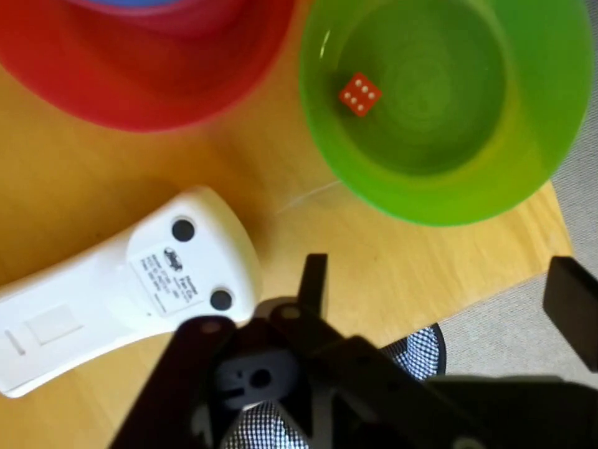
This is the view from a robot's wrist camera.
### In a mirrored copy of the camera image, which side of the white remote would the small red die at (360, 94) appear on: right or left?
left

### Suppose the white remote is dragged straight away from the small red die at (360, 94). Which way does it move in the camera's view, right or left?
left

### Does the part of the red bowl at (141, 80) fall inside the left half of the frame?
yes

